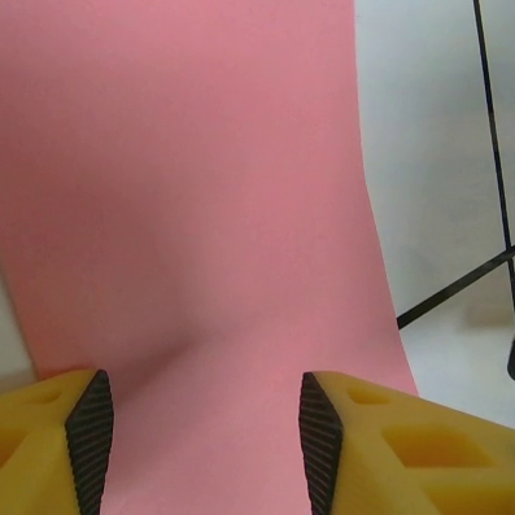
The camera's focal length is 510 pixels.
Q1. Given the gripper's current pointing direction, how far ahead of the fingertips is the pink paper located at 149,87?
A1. Roughly 3.3 cm ahead of the tips.

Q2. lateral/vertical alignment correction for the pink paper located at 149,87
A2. You'd go 1.1 cm to the left and 4.8 cm up.

